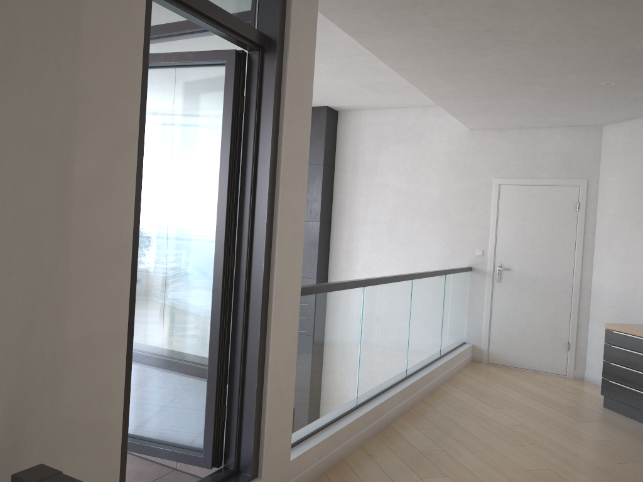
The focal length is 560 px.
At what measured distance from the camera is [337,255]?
7.33 metres

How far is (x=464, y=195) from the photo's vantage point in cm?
655

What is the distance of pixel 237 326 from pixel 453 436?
212 cm

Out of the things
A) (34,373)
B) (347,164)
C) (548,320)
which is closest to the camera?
(34,373)

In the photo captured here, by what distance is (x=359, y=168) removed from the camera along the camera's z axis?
7.20 m

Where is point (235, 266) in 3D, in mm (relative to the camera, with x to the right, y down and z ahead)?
(-421, 124, 2713)

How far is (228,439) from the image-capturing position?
2.72 metres

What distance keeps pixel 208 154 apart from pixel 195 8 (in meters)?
0.71

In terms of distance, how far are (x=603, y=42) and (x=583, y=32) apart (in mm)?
242

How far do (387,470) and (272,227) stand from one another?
171 cm

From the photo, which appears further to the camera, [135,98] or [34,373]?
[135,98]

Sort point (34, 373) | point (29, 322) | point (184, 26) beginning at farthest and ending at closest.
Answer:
point (184, 26), point (34, 373), point (29, 322)

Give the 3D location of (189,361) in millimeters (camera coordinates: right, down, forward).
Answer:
(-650, 597, 2751)

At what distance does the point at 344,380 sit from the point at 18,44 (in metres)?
3.05

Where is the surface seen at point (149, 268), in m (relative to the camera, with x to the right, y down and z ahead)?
(-0.87, 0.14, 2.83)

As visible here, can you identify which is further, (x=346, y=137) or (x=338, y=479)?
(x=346, y=137)

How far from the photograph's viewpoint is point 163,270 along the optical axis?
280cm

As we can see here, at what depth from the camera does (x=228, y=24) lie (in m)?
2.39

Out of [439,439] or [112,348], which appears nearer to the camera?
[112,348]

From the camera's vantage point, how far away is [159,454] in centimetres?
275

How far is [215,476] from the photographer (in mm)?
2610

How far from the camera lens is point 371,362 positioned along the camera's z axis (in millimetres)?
4049

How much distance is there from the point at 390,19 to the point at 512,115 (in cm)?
280
